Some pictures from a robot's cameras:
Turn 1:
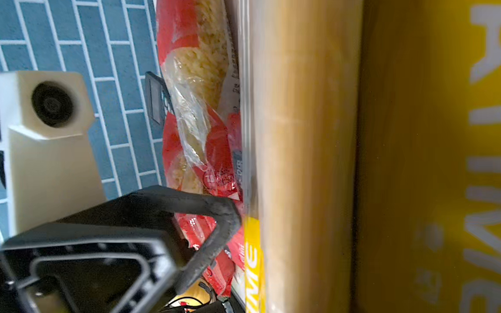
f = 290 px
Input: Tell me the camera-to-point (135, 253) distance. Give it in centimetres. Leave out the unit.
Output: 12.1
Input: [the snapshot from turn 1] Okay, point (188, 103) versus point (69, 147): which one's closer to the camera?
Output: point (69, 147)
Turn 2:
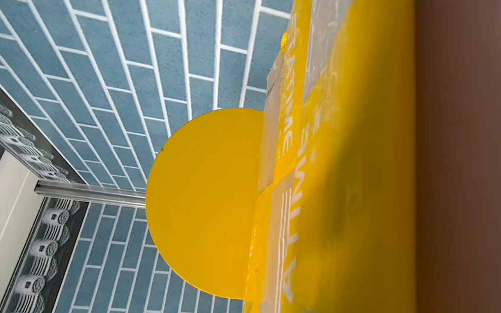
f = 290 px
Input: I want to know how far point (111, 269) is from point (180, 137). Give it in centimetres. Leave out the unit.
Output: 60.6
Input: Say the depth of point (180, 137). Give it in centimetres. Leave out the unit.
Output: 33.4
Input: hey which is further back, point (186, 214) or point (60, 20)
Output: point (60, 20)
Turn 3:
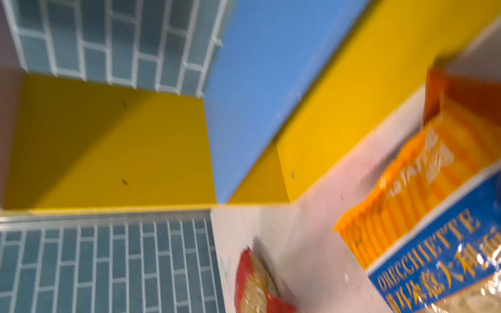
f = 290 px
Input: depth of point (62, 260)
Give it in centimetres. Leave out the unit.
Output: 86.4
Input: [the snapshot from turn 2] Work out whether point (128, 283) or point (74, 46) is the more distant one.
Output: point (128, 283)
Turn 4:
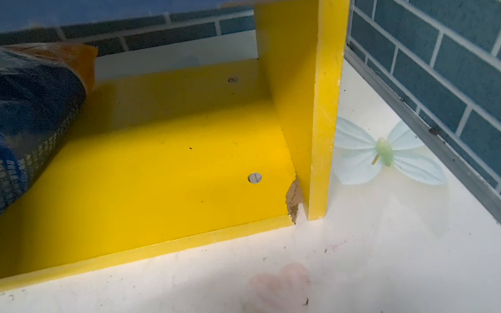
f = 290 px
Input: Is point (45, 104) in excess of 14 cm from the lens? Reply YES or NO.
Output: YES
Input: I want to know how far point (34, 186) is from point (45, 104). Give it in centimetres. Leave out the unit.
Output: 5.6
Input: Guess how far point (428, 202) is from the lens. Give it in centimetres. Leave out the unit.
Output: 19.8
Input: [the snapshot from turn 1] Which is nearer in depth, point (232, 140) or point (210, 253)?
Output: point (210, 253)
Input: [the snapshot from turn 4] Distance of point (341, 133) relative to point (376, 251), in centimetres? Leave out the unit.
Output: 11.0
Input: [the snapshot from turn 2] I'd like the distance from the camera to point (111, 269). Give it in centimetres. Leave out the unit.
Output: 78.9
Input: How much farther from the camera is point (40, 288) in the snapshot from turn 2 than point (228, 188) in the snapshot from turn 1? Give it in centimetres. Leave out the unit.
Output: 47.5
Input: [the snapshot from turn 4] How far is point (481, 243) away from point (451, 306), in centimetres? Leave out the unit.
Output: 5.2
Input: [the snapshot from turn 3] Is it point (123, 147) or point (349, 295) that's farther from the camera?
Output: point (123, 147)
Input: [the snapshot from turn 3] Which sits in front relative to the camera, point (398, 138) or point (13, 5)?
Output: point (398, 138)
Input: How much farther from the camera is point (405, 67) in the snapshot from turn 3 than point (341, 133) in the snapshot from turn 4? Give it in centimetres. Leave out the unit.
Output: 5.7
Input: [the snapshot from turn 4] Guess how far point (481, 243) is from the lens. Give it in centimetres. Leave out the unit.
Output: 17.3
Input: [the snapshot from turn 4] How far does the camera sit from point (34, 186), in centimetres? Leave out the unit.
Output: 23.4
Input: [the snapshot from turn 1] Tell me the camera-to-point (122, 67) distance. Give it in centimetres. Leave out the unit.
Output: 65.1
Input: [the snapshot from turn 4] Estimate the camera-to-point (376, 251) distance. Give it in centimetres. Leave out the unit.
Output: 17.8
